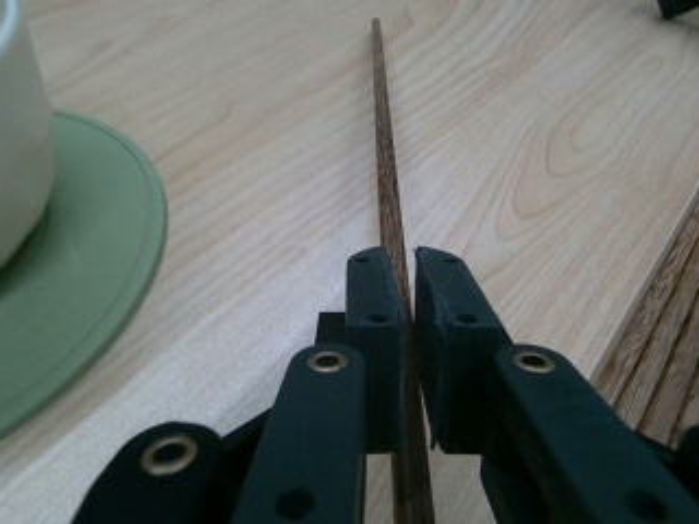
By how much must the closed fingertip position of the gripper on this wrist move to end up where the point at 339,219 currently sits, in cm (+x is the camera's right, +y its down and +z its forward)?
(-1.5, -2.2, 5.9)

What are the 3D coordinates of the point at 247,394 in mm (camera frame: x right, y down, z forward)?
(-28, 37, 131)

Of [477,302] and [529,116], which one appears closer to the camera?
[477,302]

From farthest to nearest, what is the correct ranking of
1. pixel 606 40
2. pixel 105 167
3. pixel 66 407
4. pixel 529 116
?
pixel 606 40 → pixel 529 116 → pixel 105 167 → pixel 66 407

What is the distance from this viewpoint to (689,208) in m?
0.181

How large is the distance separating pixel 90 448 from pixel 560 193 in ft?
0.582

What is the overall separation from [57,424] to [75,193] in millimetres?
84

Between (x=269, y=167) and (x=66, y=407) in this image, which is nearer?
(x=66, y=407)

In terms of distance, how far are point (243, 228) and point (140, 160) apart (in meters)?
0.053

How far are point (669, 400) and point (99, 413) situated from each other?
15.6cm

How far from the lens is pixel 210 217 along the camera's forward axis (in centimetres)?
17.0

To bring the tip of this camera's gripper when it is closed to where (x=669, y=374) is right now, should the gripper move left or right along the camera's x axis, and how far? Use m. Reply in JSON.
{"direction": "right", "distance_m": 0.081}

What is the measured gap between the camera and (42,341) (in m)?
0.134

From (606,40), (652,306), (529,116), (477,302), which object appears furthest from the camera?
(606,40)

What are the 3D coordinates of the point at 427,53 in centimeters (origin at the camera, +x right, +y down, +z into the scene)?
(4.0, -10.9, 24.5)

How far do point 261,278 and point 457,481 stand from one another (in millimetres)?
84

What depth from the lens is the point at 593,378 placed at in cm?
13.5

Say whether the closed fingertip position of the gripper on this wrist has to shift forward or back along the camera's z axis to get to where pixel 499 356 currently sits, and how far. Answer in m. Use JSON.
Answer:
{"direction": "back", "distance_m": 0.040}

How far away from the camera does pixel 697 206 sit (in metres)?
0.178

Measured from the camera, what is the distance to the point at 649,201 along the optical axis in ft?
0.597

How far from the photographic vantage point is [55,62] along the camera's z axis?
0.231m

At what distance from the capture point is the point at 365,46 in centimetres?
24.7

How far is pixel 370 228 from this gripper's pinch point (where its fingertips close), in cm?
6.0

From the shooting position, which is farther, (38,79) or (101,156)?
(101,156)

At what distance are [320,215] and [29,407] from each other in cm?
10.4

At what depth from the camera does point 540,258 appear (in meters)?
0.163

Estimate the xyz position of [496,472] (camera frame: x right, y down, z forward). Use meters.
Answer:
(0.023, 0.032, 0.072)
